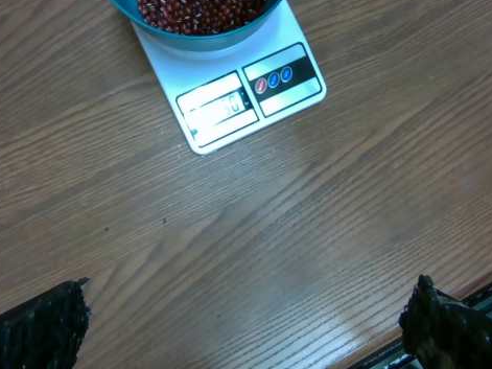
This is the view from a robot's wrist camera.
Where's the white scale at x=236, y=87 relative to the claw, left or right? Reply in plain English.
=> To grasp the white scale at x=236, y=87, the jaws have to slide left.
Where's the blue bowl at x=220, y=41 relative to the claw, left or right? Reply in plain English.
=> To grasp the blue bowl at x=220, y=41, the jaws have to slide left.
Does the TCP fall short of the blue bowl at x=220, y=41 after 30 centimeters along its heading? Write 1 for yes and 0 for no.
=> 0
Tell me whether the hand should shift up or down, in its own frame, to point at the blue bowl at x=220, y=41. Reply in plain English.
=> To aim directly at the blue bowl at x=220, y=41, the end effector must shift, in its own frame, up.
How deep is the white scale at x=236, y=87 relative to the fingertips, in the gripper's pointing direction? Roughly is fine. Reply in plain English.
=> The forward offset of the white scale at x=236, y=87 from the gripper's fingertips along the gripper's pointing direction is 28 centimeters.
